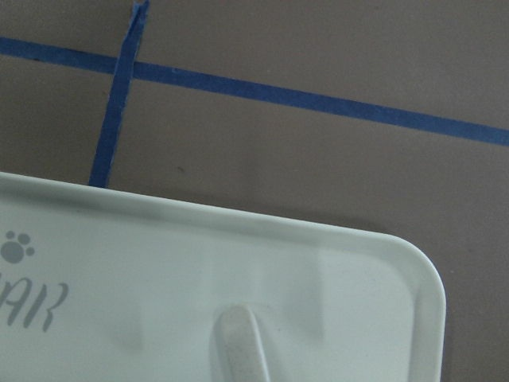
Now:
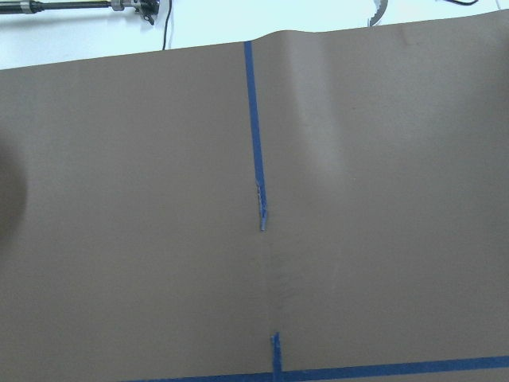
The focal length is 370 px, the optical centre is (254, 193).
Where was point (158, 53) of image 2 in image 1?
out of view
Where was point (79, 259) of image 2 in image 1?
out of view
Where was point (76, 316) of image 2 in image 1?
out of view
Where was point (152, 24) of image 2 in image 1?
out of view
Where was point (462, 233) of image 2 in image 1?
out of view
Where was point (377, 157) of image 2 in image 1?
out of view
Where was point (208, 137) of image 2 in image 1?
out of view
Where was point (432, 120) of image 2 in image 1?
out of view
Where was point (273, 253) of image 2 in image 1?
out of view
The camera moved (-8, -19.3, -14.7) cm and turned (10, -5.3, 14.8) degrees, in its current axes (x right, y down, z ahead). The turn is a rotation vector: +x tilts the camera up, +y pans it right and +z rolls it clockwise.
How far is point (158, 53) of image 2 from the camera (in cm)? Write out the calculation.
Same point in image 1: out of view, so can't triangulate
Depth ≈ 49.4 cm
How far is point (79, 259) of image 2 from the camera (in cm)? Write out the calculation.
Same point in image 1: out of view, so can't triangulate
Depth ≈ 41.6 cm
